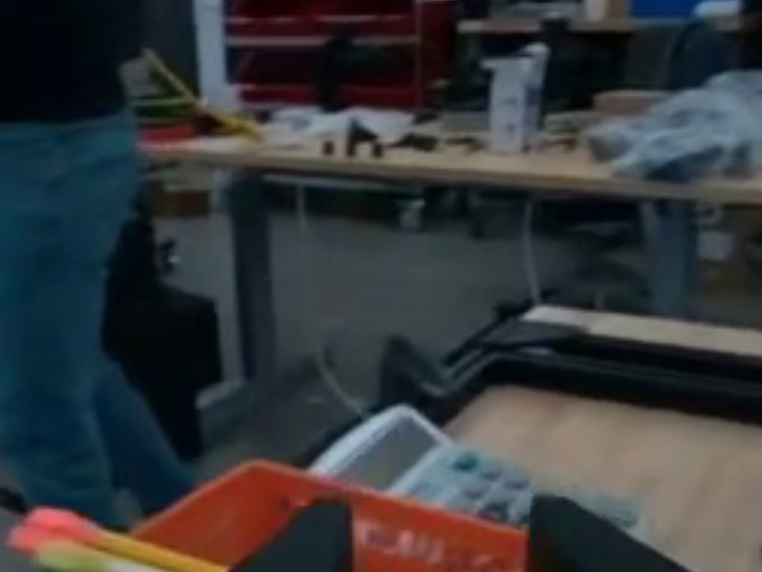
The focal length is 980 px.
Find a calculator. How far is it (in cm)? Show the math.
Pixel: (399, 459)
Edge pixels: (345, 435), (638, 517)
Size in the image = √((638 - 345)² + (517 - 435)²) = 304 px
Physical size ≈ 14.6 cm
Depth = focal length × physical size / size in the image = 980 × 14.6 / 304 = 47.1 cm
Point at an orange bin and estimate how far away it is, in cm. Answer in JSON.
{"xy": [438, 564], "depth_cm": 39.3}
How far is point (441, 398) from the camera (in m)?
0.608
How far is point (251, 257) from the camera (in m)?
2.841
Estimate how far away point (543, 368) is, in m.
0.665
